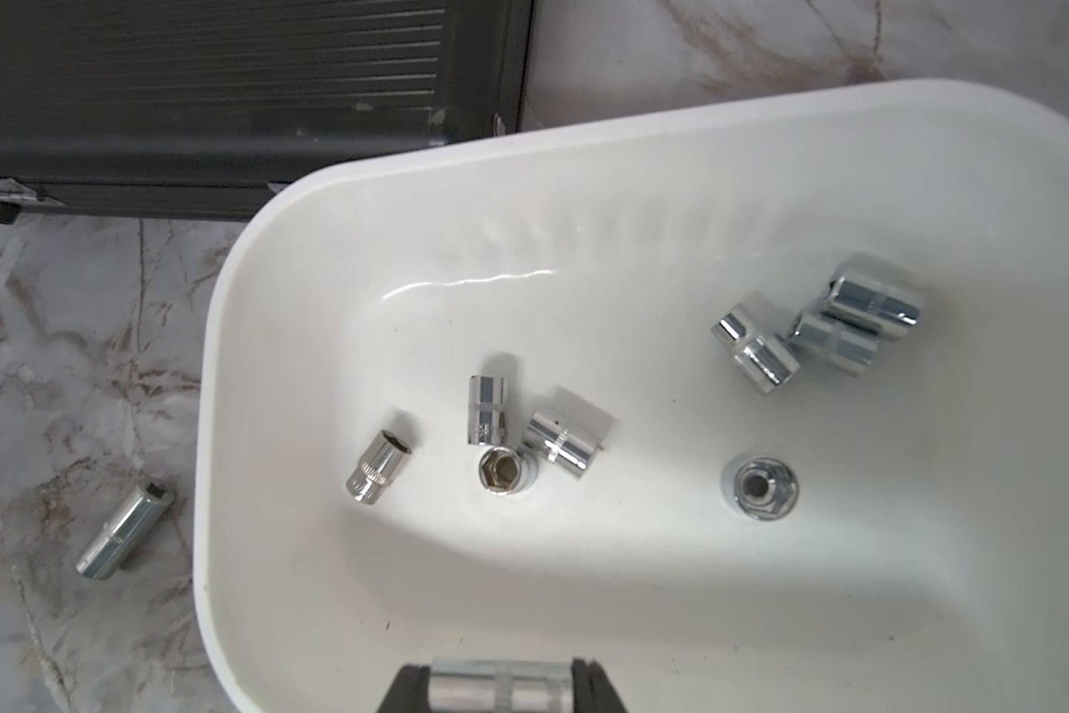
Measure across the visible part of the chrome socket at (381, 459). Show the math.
True size: about 2.9 cm
Edges: (354, 499), (398, 437)
Size in pixels = sqrt((398 - 354)^2 + (499 - 437)^2) = 76 px
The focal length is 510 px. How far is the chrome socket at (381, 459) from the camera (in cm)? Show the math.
Depth = focal length * true size / size in pixels = 510 * 2.9 / 76 = 19.5 cm
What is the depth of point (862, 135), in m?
0.13
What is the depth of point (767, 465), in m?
0.16
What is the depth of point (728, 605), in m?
0.18
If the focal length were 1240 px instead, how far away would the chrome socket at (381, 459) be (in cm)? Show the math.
Depth = focal length * true size / size in pixels = 1240 * 2.9 / 76 = 47.3 cm
